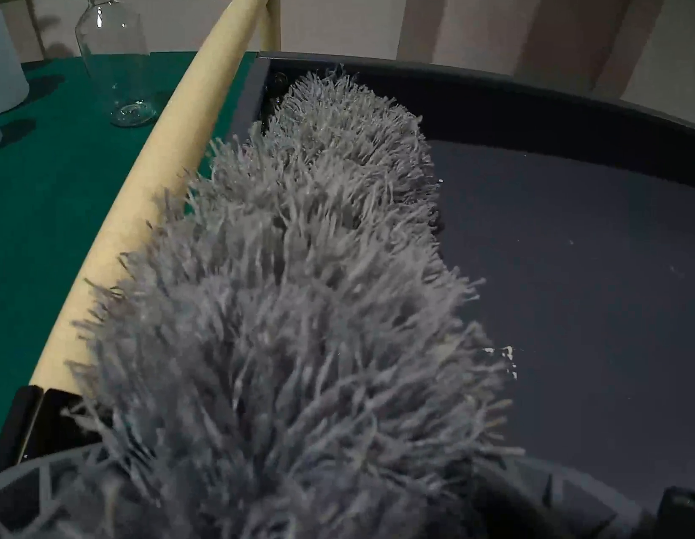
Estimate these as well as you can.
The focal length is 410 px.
(1) How far off is the spot at pixel (x=520, y=178) from whoever took this picture, in m?
Solution: 0.317 metres
(2) How far away from the viewer does the spot at pixel (x=58, y=287) sit, in m?
Solution: 0.264 metres
(3) Which is closest to the camera between the spot at pixel (x=498, y=58) and the spot at pixel (x=122, y=84)?
Solution: the spot at pixel (x=122, y=84)
(4) Which object has the greater depth, the spot at pixel (x=28, y=44) or the spot at pixel (x=139, y=205)?
Solution: the spot at pixel (x=28, y=44)
